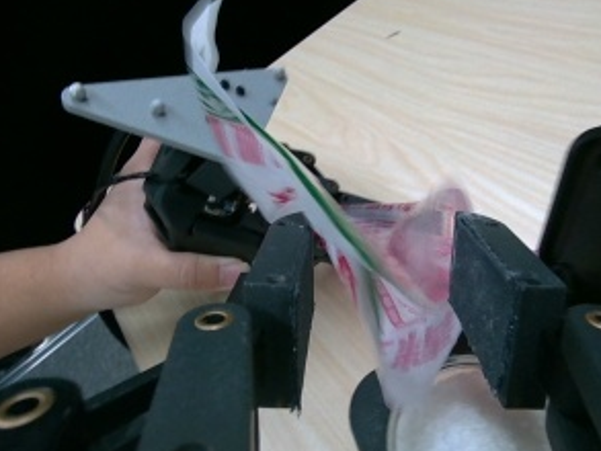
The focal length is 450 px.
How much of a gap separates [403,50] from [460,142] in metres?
0.158

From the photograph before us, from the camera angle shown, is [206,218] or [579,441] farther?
[206,218]

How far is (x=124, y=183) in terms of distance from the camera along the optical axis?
0.812 feet

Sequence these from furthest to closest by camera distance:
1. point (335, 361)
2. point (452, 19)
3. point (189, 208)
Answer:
1. point (452, 19)
2. point (335, 361)
3. point (189, 208)

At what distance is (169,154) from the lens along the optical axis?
0.680ft

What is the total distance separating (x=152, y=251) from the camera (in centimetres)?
23.7

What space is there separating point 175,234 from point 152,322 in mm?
155

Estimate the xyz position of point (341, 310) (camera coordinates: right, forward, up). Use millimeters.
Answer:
(27, 288, -55)

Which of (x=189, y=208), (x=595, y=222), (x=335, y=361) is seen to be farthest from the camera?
(x=335, y=361)

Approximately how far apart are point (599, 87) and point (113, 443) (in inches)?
14.83

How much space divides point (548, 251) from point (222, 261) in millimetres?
152

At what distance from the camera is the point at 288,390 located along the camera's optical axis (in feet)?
0.255

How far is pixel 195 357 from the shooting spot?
2.47 inches

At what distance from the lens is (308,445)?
245 millimetres

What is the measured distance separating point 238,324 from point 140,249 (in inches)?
7.21

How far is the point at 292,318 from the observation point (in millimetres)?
74

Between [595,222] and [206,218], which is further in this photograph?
[206,218]

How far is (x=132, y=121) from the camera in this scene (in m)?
0.172

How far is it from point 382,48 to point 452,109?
0.139 m

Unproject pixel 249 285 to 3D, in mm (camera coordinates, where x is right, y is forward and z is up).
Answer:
(-8, 75, -10)

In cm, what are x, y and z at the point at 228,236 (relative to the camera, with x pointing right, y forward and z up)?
(-3.5, 22.5, -0.5)

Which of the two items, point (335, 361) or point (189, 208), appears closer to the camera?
point (189, 208)

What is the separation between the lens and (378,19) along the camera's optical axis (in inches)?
19.65
